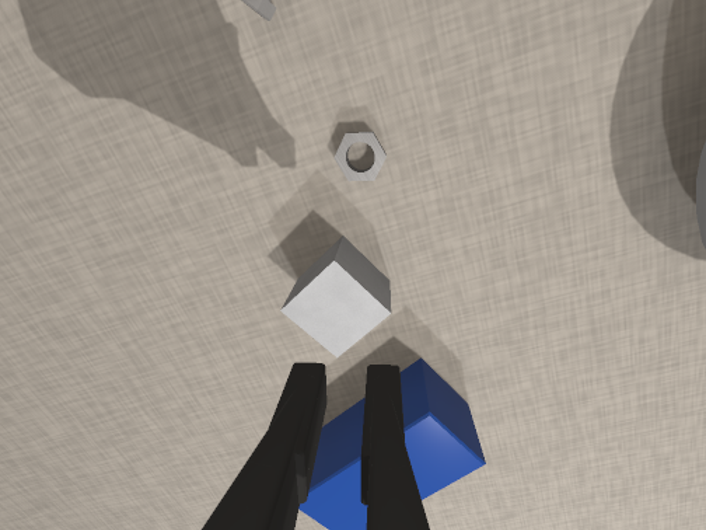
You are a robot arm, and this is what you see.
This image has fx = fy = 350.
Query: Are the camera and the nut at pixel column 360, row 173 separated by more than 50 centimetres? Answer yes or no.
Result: No.
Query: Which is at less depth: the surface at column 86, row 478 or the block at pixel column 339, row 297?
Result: The block at pixel column 339, row 297.
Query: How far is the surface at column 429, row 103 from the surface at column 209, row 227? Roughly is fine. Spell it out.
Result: Sixteen centimetres.
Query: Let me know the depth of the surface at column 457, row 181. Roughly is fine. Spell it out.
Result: Twenty-one centimetres.
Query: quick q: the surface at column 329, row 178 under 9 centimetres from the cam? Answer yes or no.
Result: No.
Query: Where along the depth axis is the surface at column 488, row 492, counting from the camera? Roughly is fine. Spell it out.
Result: Thirty-one centimetres.
